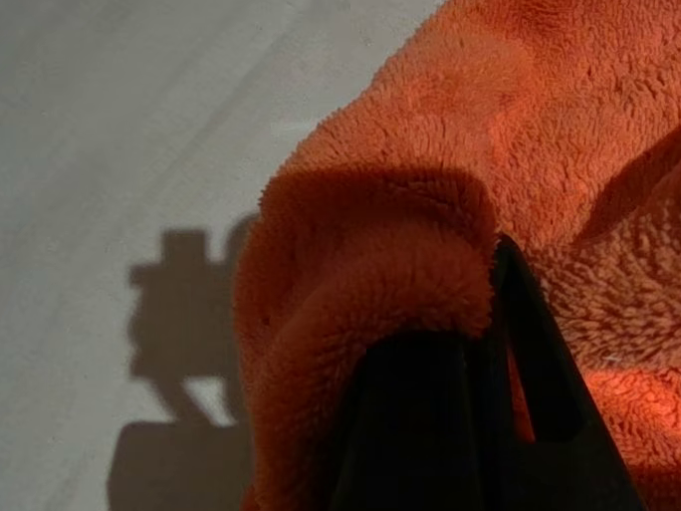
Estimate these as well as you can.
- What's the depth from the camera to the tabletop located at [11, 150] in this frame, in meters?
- 0.159 metres
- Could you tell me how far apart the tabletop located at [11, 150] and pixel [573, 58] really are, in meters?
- 0.131 metres
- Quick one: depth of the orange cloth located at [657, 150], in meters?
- 0.134 metres
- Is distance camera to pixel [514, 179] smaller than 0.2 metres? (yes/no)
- Yes
